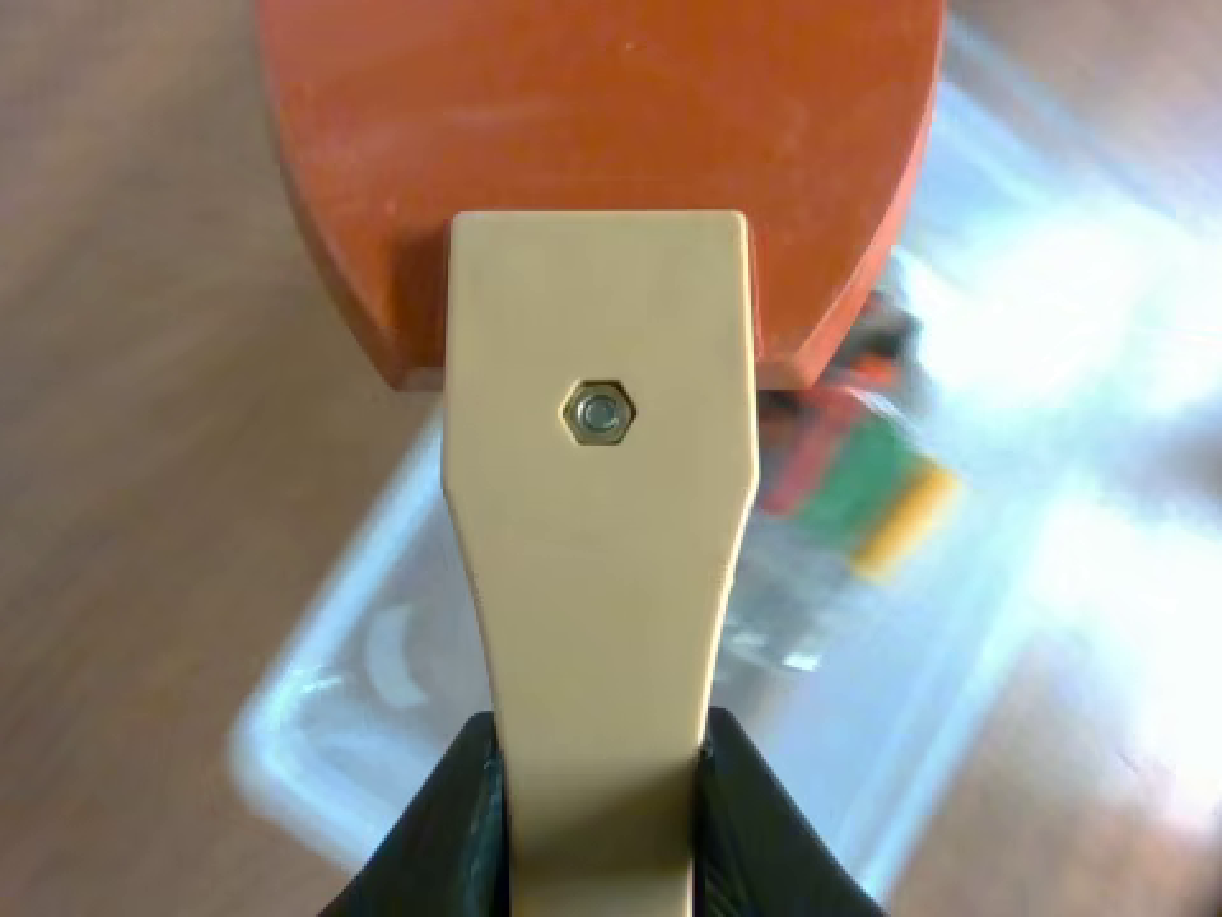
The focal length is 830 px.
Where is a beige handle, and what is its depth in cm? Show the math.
Pixel: (596, 296)
Edges: (467, 564), (731, 564)
Apparent span = 731 - 467 = 264 px
Actual span: about 2.7 cm
Depth = focal length * actual span / apparent span = 830 * 2.7 / 264 = 8.5 cm
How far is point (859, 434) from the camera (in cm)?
32.5
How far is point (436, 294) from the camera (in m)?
0.091
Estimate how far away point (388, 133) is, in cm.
9.3
